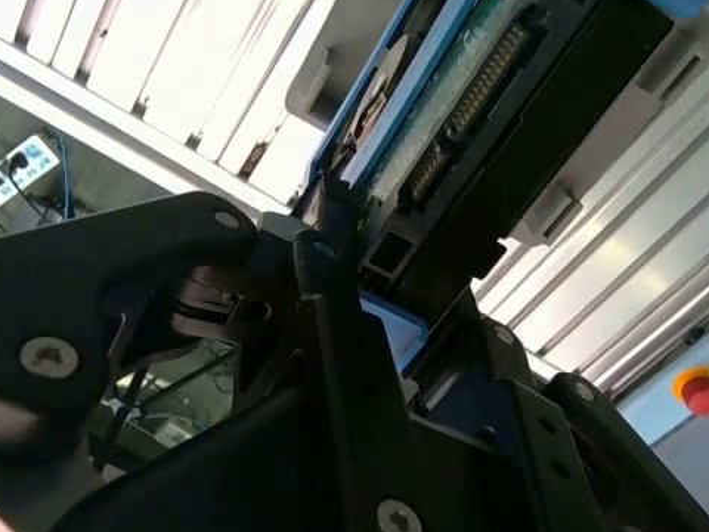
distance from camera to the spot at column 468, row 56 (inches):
4.7
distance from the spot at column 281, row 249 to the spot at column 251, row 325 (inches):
0.7
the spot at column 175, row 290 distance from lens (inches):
4.1
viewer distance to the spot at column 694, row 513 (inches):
3.8
